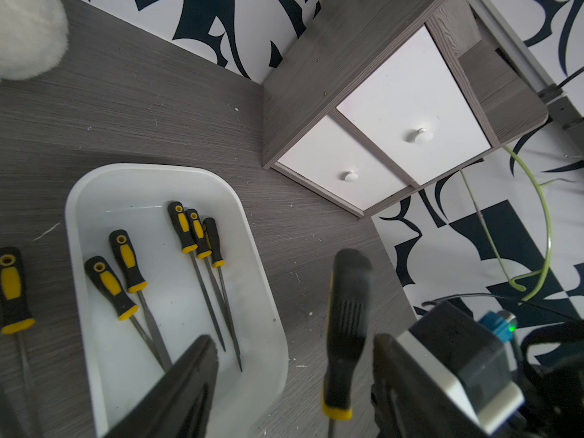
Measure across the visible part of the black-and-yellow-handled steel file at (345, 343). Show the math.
True size ~ 1.4 cm
Edges: (326, 342), (364, 345)
Size in the image = sqrt((364 - 326)**2 + (345 - 342)**2) = 38 px
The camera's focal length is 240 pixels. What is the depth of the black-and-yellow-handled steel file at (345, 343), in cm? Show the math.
Depth = focal length * true size / size in the image = 240 * 1.4 / 38 = 8.8 cm
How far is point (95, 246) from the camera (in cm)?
23.6
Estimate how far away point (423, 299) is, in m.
0.71
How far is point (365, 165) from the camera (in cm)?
49.0
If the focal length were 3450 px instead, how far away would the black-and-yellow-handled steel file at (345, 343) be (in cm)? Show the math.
Depth = focal length * true size / size in the image = 3450 * 1.4 / 38 = 127.1 cm
